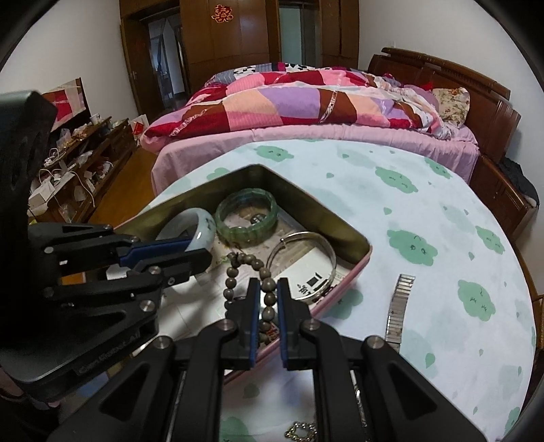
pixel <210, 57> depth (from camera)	2136 millimeters
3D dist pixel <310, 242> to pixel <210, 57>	3299 millimeters
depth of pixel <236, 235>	187 millimeters
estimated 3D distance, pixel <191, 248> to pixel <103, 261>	65 millimeters
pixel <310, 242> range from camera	195 millimeters
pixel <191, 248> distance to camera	140 millimeters
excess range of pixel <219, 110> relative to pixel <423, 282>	566 millimeters
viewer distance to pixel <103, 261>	103 millimeters
